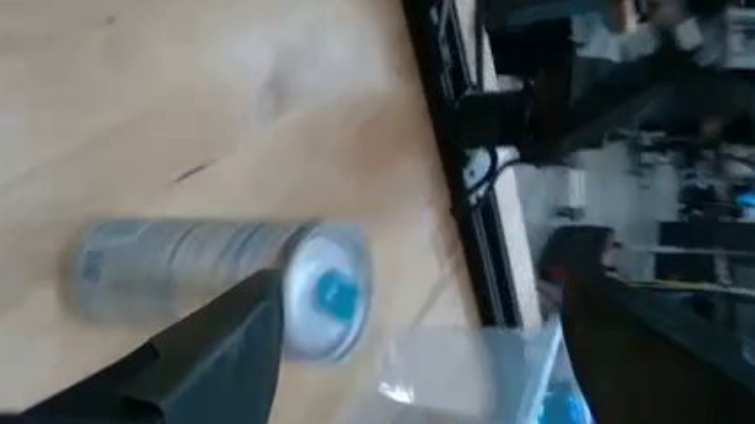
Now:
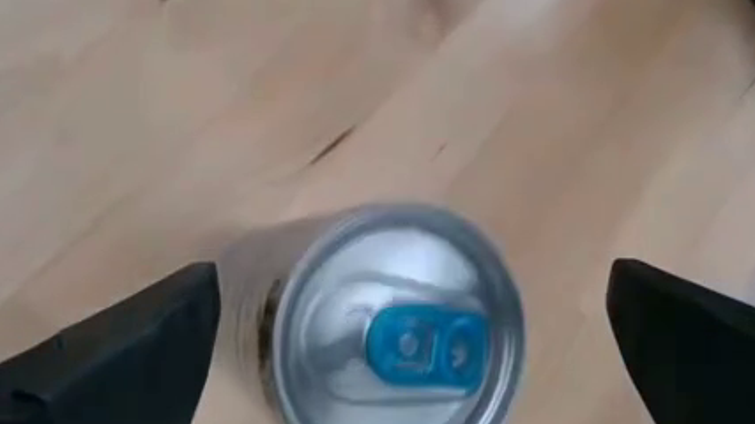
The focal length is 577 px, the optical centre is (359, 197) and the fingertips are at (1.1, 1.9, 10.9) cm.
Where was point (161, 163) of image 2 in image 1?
[75, 148]
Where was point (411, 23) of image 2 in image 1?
[260, 102]
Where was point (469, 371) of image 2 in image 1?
[348, 313]
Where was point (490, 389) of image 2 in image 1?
[351, 324]
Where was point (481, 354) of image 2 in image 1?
[352, 306]
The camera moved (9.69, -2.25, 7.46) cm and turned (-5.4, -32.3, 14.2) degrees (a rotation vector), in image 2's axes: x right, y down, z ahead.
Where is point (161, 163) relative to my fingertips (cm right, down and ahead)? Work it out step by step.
Same point in image 1: (75, 148)
Lens distortion: small
Without the rotation = (75, 148) rotated by (5.4, 32.3, -14.2) degrees = (407, 126)
Disparity in x = 407 - 161 = 246 px
Pixels from centre = 407 - 359 = 48 px
Depth = (focal length × move right - pixels from centre × move ahead) / disparity = (577 × 9.69 - 48 × 7.46) / 246 = (5591.13 - 358.08) / 246 = 5233.05 / 246 = 21.3 cm
Right of the camera = (x - centre x) × depth / focal length = (161 - 359) × 21.3 / 577 = -7.3 cm
Down from the camera = (y - centre y) × depth / focal length = (163 - 197) × 21.3 / 577 = -1.3 cm
From the fingertips = (right, down, depth) - fingertips = (-7.3, -1.3, 21.3) - (1.1, 1.9, 10.9) = (-8.4, -3.2, 10.4) cm
Would closing now pinch that exact spot? no
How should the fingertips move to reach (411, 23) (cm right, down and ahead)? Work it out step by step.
Same point in image 1: (260, 102)
Lens distortion: small
Without the rotation = (260, 102) rotated by (5.4, 32.3, -14.2) degrees = (566, 24)
Disparity in x = 566 - 411 = 155 px
Pixels from centre = 566 - 359 = 207 px
Depth = (focal length × move right - pixels from centre × move ahead) / disparity = (577 × 9.69 - 207 × 7.46) / 155 = (5591.13 - 1544.22) / 155 = 4046.91 / 155 = 26.1 cm
Right of the camera = (x - centre x) × depth / focal length = (411 - 359) × 26.1 / 577 = 2.4 cm
Down from the camera = (y - centre y) × depth / focal length = (23 - 197) × 26.1 / 577 = -7.9 cm
From the fingertips = (right, down, depth) - fingertips = (2.4, -7.9, 26.1) - (1.1, 1.9, 10.9) = (1.3, -9.8, 15.2) cm
Would closing now pinch that exact spot? no
